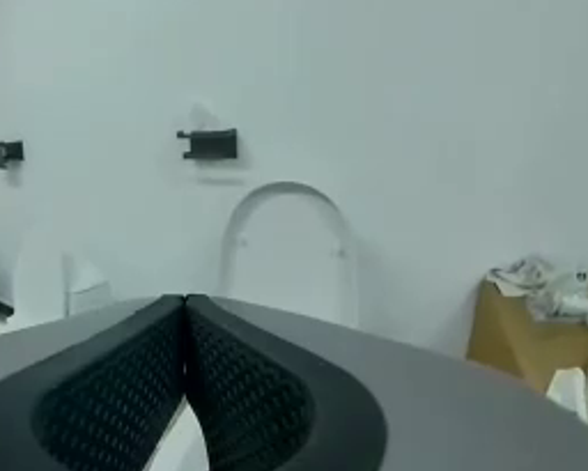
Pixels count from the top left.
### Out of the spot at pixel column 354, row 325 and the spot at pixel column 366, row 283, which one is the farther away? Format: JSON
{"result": "spot at pixel column 366, row 283"}

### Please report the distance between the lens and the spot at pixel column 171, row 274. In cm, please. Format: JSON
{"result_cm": 126.8}

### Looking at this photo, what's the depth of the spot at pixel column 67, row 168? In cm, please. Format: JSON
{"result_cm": 122.3}

